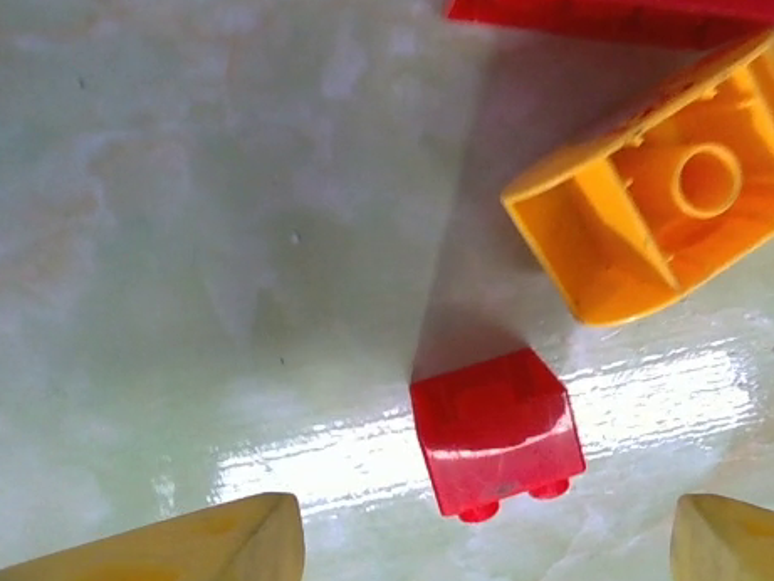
Q: Tell me how far into the scene the item seen at (143, 214) sits, measured from the camera. Give it in millimeters.
A: approximately 144 mm
Q: How wide is the small red brick seen at (496, 432) where the fingers would close on it? Give it in millimeters.
A: approximately 32 mm
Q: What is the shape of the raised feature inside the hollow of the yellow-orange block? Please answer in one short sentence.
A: The raised feature is a round, ring-shaped tube.
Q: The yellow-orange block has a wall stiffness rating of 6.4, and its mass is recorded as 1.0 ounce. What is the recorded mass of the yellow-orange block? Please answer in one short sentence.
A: The recorded mass of the yellow-orange block is 1.0 ounce.
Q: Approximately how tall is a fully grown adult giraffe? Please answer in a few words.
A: Approximately five metres.
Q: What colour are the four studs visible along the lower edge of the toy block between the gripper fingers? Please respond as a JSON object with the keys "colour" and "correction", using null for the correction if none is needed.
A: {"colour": "red", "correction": "Only two studs are visible along the lower edge of that block, not four."}
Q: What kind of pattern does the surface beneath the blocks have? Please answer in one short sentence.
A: The surface has a mottled, marble-like pattern.
